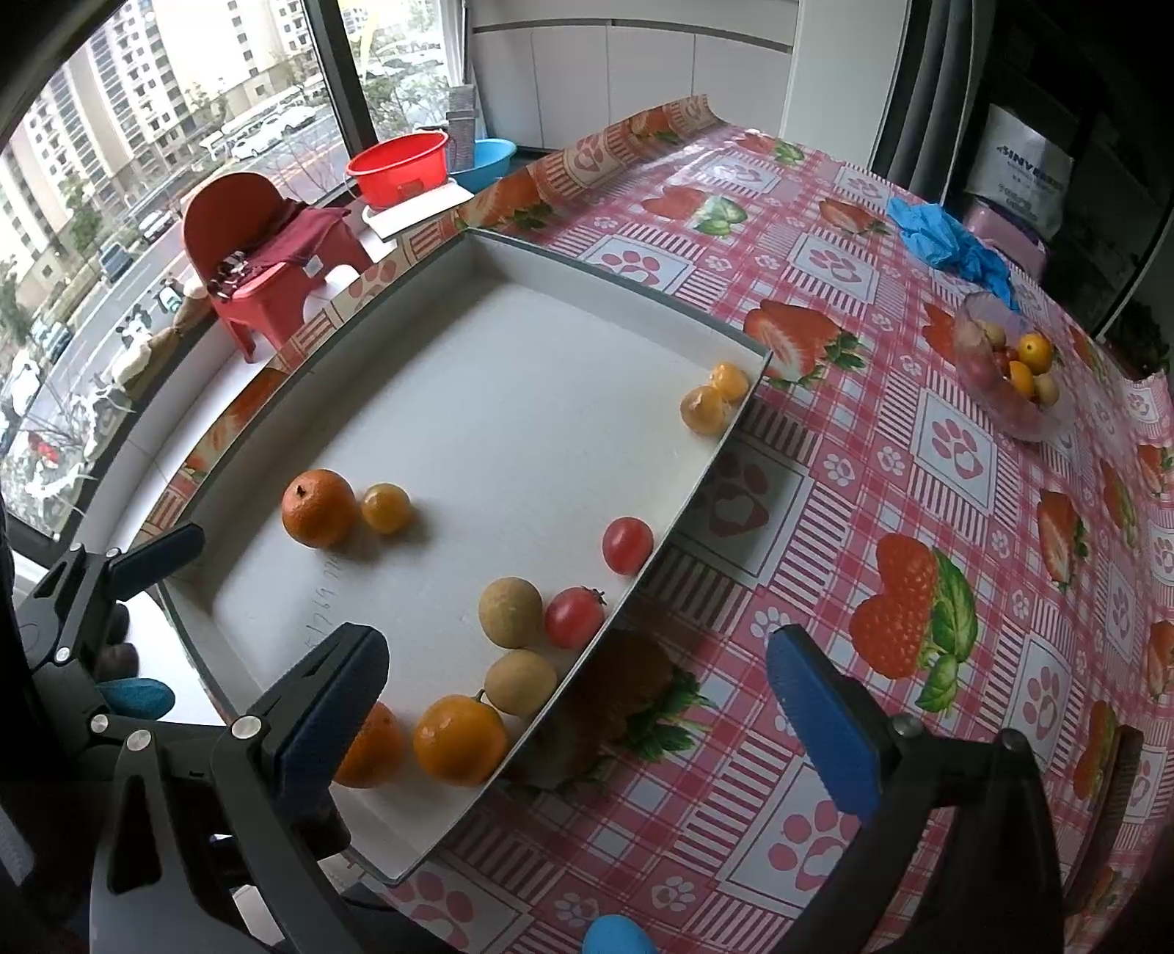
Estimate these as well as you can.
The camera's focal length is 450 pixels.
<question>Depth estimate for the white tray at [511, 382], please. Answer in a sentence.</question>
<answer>In camera coordinates, the white tray at [511, 382] has a depth of 9.5 in.</answer>
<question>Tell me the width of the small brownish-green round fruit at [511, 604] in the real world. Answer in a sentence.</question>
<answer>The small brownish-green round fruit at [511, 604] is roughly 1.0 in across.</answer>
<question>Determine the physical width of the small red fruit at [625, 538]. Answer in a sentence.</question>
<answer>The breadth of the small red fruit at [625, 538] is about 0.8 in.</answer>
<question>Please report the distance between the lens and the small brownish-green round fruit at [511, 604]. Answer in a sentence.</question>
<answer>The distance between the camera and the small brownish-green round fruit at [511, 604] comes out to 6.7 in.</answer>
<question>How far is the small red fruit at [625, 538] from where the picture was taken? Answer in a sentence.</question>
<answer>The small red fruit at [625, 538] has a depth from the camera of 7.2 in.</answer>
